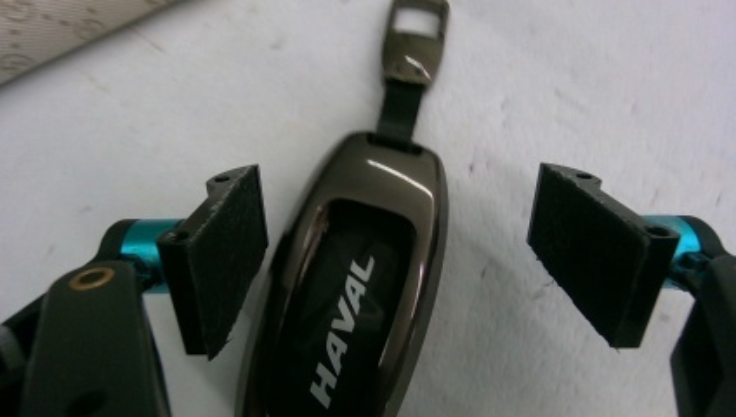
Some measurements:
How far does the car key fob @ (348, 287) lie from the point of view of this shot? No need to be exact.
roughly 9 cm
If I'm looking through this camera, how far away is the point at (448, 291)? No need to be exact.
roughly 11 cm
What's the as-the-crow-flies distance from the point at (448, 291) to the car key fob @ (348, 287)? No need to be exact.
roughly 3 cm
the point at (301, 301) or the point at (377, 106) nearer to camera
the point at (301, 301)
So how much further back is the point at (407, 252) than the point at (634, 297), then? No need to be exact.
roughly 2 cm
